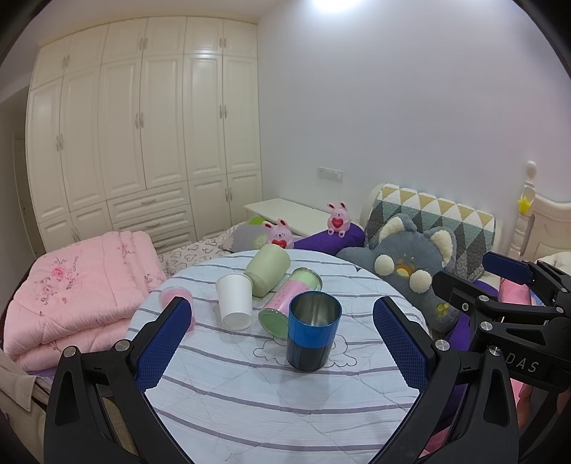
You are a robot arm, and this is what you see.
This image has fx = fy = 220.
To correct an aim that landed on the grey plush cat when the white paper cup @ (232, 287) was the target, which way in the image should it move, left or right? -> left
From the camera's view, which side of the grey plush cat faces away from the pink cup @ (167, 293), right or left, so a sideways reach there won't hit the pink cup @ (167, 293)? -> right
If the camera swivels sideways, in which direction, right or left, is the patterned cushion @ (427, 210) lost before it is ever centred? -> left
